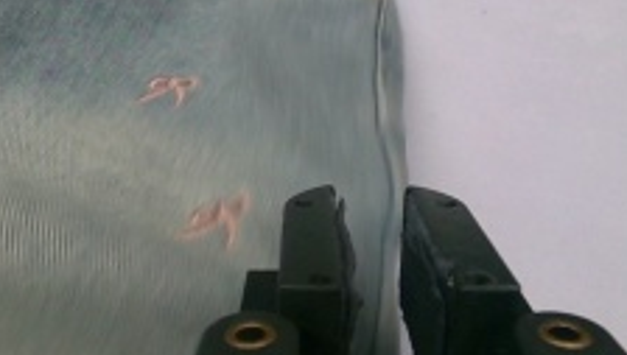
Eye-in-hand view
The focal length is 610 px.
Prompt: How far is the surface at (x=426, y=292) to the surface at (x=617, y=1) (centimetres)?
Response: about 24.9 centimetres

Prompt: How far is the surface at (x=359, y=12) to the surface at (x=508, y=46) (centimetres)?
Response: about 7.7 centimetres

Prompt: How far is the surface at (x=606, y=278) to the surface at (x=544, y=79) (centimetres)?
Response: about 8.8 centimetres

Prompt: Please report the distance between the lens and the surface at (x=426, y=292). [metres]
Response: about 0.087 metres

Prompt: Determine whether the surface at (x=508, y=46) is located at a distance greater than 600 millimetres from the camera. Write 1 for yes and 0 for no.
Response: 0

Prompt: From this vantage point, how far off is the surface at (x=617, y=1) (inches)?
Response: about 11.0 inches

